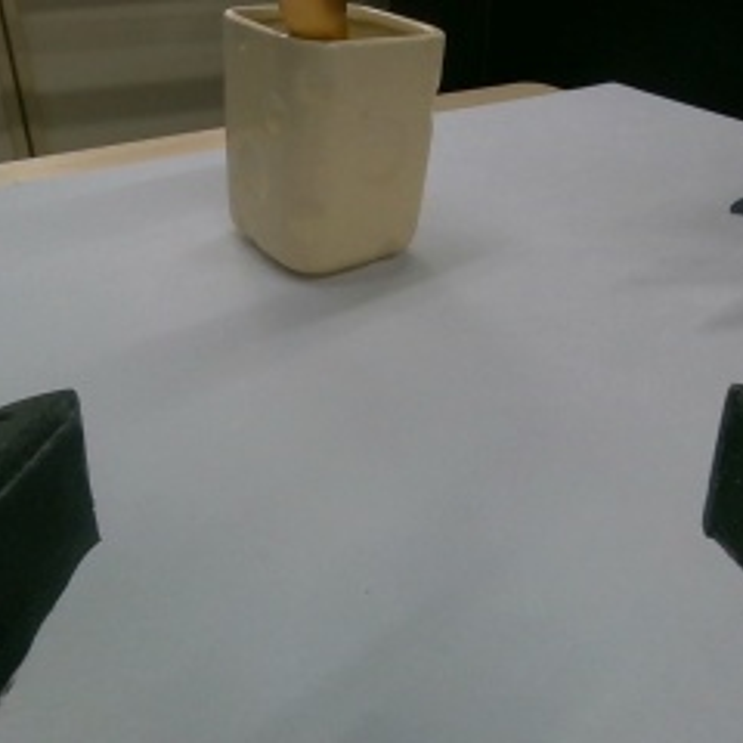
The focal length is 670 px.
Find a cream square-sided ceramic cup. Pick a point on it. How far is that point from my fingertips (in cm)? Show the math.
Where the fingertips would meet: at (389, 416), depth ≈ 11.4 cm
Cream square-sided ceramic cup: at (329, 100), depth ≈ 27.5 cm
Ahead = object depth - fingertip depth = 27.5 - 11.4 = 16.1 cm
Right of the fingertips ≈ -1.1 cm
Down from the fingertips ≈ -11.8 cm
Distance = √(ahead² + right² + down²) = √(16.1² + (-1.1)² + (-11.8)²) = 20.0 cm
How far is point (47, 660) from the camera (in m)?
0.170
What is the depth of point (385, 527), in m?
0.210
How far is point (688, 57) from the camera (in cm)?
107.1
